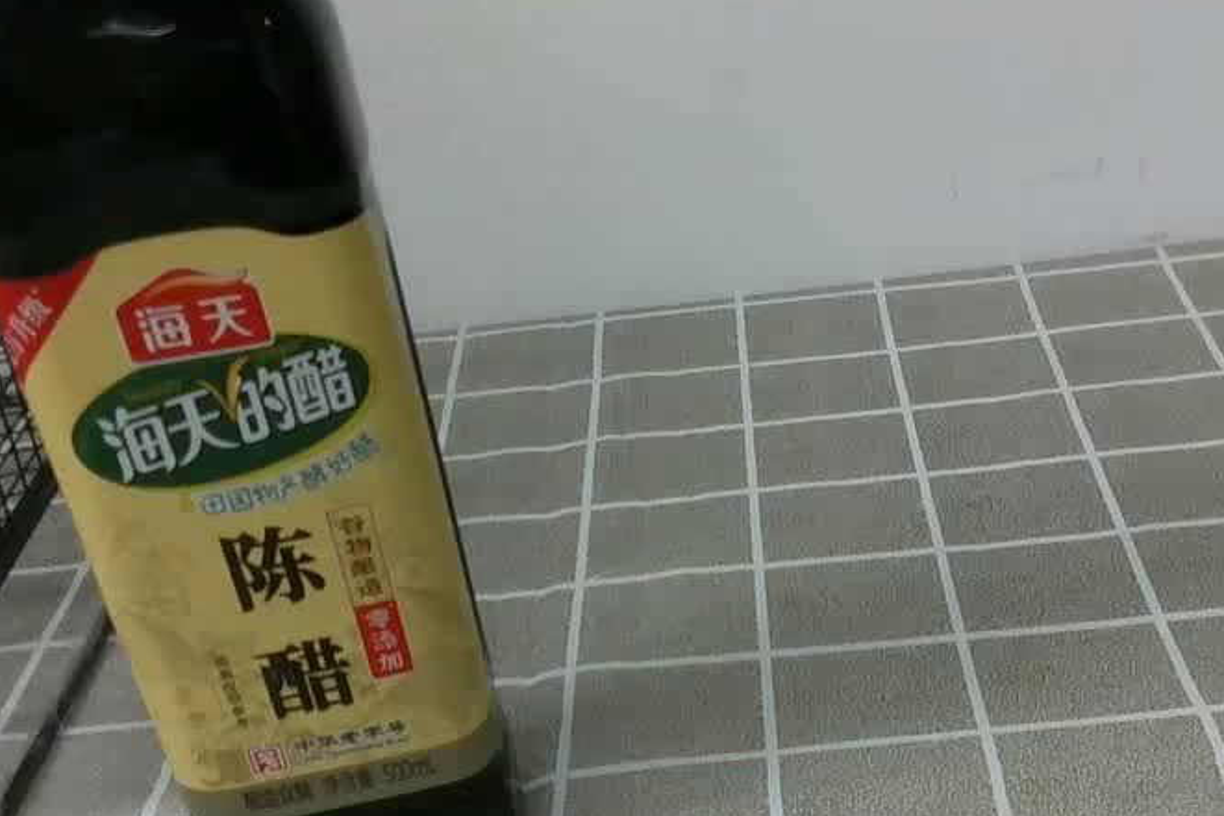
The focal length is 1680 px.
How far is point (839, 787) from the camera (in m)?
0.377
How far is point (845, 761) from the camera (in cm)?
38.4
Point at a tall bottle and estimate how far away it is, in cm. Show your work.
Location: (139, 102)
Opposite edges: (45, 443), (411, 357)
Size in the image = sqrt((411 - 45)**2 + (443 - 357)**2) = 376 px
Actual size ~ 6.5 cm
Depth = focal length * actual size / size in the image = 1680 * 6.5 / 376 = 29.0 cm
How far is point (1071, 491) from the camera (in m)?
0.463
